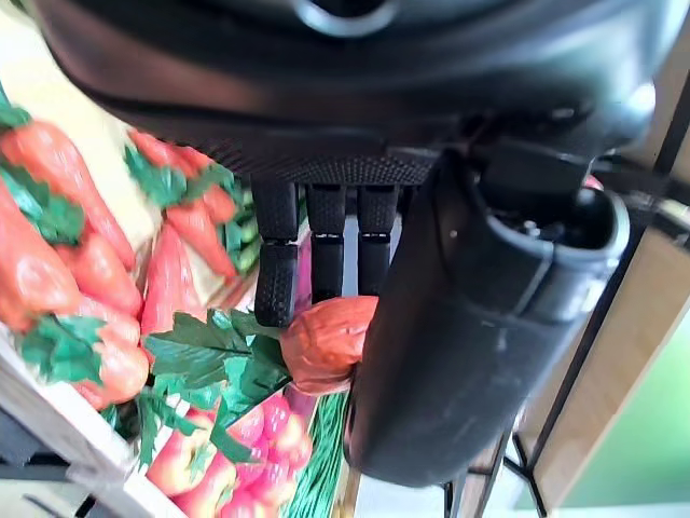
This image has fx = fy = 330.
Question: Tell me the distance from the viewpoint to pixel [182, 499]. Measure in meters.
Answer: Approximately 0.318 meters

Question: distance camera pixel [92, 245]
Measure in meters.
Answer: Approximately 0.235 meters

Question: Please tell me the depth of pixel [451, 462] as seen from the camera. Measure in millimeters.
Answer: Approximately 77 millimeters

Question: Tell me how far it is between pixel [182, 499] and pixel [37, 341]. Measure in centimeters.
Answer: Approximately 22.2 centimeters

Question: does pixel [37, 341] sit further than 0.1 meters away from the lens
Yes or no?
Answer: Yes

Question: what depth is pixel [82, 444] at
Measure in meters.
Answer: Approximately 0.229 meters

